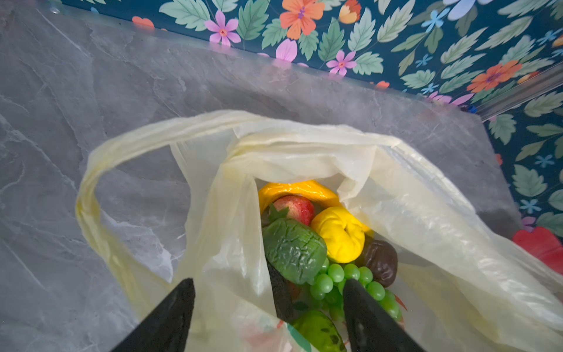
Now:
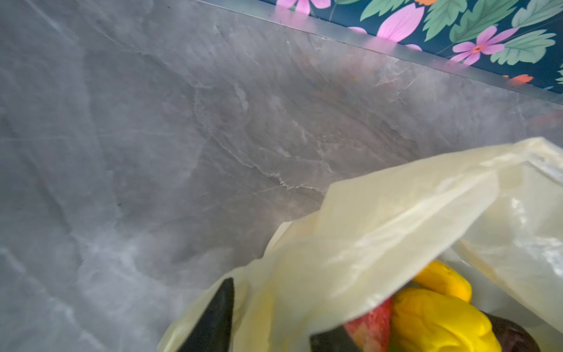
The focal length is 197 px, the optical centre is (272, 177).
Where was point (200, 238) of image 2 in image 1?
[153, 153]
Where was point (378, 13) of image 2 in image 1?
[271, 44]
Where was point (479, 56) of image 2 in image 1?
[346, 69]
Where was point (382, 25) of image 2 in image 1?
[276, 51]
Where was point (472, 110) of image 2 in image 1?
[342, 99]
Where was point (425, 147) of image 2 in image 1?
[306, 117]
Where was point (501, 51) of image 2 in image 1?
[356, 66]
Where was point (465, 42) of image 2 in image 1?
[331, 61]
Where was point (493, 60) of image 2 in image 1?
[355, 72]
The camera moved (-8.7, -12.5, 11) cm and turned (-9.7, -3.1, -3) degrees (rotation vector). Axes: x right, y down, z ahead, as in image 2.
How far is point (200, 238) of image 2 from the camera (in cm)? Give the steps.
Same point in image 1: (153, 153)
Lens distortion: small
Without the rotation = (153, 153) rotated by (9.7, 3.1, 3) degrees = (165, 113)
Disparity in y = 113 - 238 = -125 px
Pixels from centre = 113 - 177 = -64 px
Depth = (focal length · move down - pixels from centre · move ahead) / disparity = (197 · (-12.5) - (-64) · 11) / (-125) = (-2462.5 - (-704)) / (-125) = -1758.5 / (-125) = 14.1 cm
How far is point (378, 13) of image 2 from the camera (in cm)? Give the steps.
Same point in image 1: (271, 44)
Lens distortion: small, but non-square pixels can throw off triangulation
Depth by eye ≈ 21.5 cm
